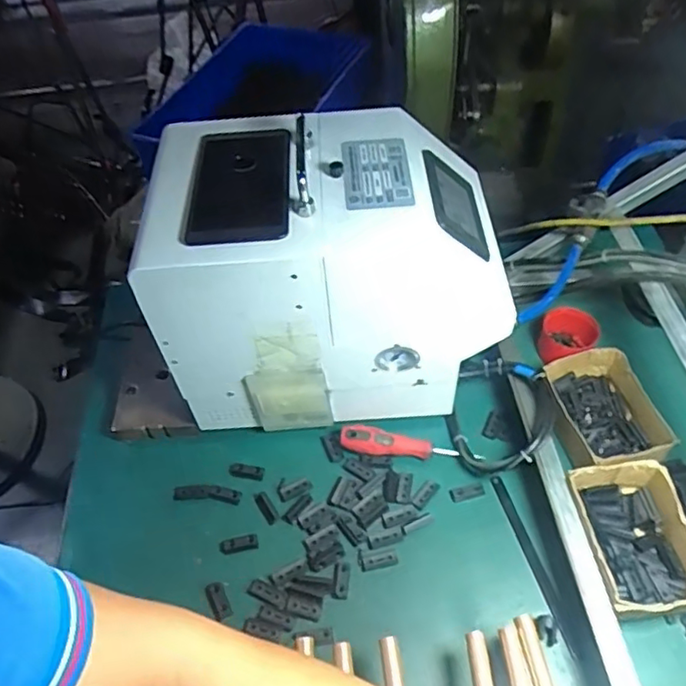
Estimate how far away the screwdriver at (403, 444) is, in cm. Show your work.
Opposite edges: (339, 436), (458, 456)
Physical span parallel to the image plane ≈ 13.7 cm
Span in the image = √((458 - 339)² + (456 - 436)²) = 121 px
Focal length ≈ 610 px
Distance = focal length · physical span / span in the image = 610 · 13.7 / 121 = 69.1 cm
